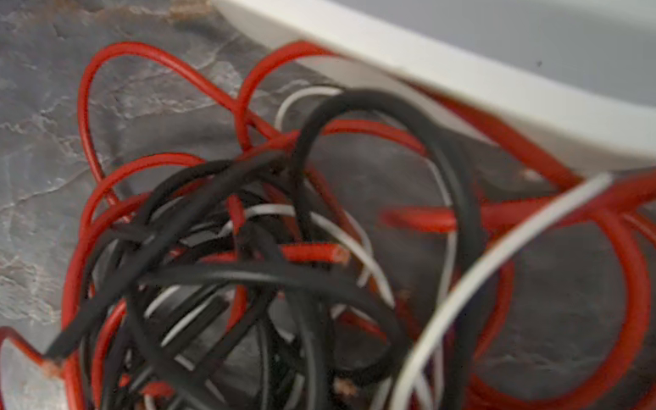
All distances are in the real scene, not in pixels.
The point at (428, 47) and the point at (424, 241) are 0.070 m apart.
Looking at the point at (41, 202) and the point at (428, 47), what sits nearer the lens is the point at (428, 47).
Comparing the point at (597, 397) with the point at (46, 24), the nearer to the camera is the point at (597, 397).
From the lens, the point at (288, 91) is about 0.167 m away.
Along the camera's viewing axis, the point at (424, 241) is 0.158 m out.
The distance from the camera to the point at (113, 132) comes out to 0.171 m.
